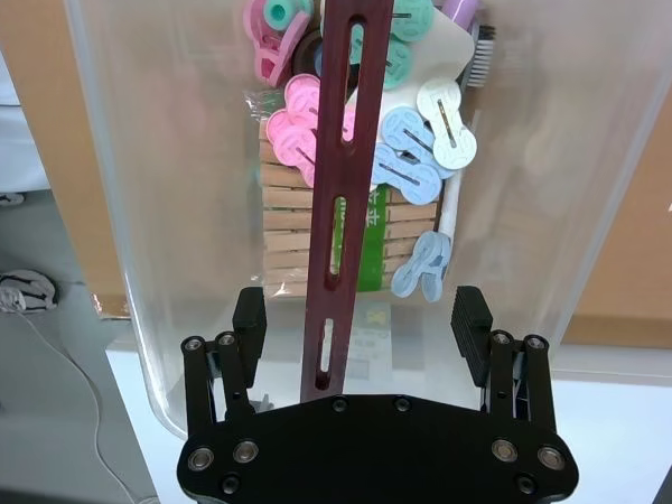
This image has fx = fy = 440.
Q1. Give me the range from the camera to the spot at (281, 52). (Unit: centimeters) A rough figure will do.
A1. 25 centimeters

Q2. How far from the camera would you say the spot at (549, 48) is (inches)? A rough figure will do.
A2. 10 inches

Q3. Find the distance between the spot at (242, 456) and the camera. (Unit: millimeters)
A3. 108 millimeters

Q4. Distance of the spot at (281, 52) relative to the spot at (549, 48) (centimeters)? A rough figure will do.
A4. 15 centimeters

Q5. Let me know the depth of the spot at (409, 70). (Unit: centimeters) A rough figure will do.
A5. 24 centimeters

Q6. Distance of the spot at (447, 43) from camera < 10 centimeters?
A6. no

